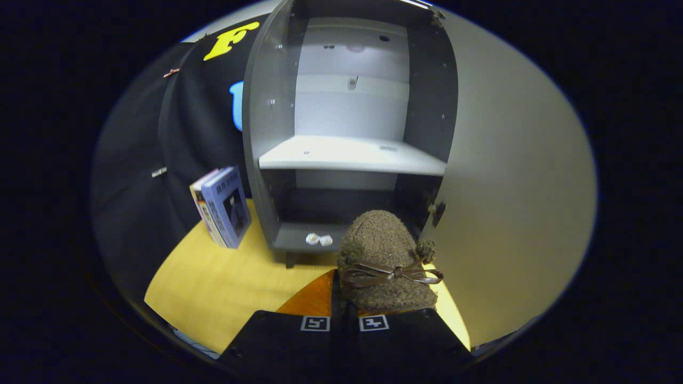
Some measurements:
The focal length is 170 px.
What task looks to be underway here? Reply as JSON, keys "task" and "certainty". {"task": "moving a fuzzy brown item at the gripper, possibly into or out of the open cabinet", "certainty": "moderate, direction can't be told from one frame"}
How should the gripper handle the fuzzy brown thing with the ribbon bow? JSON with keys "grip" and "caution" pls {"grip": "gentle hold around the soft body", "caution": "don't squeeze hard or snag the bow"}
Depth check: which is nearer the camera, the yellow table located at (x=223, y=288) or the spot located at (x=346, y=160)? the spot located at (x=346, y=160)
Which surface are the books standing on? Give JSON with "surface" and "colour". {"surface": "flat tabletop", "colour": "yellow"}
